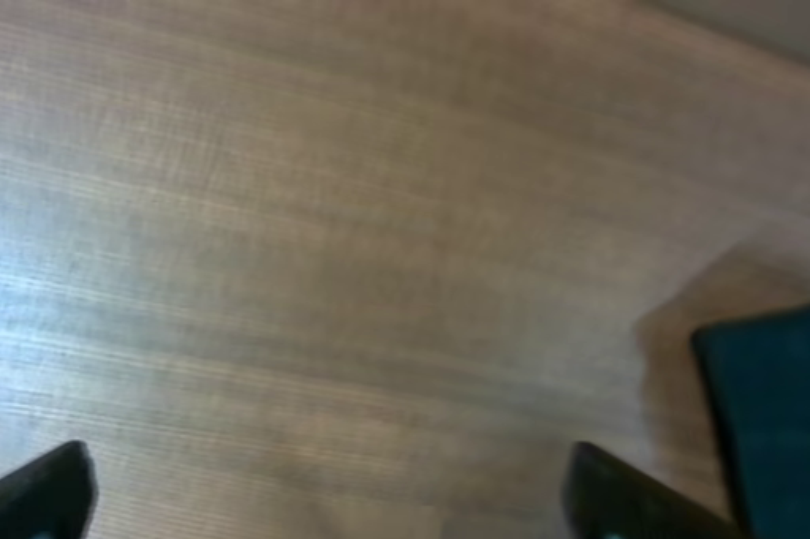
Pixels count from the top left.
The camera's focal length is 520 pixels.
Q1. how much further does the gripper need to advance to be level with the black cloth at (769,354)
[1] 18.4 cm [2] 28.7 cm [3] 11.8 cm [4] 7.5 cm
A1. [3] 11.8 cm

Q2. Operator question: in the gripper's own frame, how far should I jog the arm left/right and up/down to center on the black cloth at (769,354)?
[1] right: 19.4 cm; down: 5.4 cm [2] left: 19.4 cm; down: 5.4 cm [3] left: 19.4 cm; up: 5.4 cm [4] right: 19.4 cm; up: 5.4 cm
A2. [1] right: 19.4 cm; down: 5.4 cm

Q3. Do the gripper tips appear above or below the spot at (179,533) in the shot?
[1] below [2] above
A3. [2] above

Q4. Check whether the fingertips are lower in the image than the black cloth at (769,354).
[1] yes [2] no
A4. [1] yes

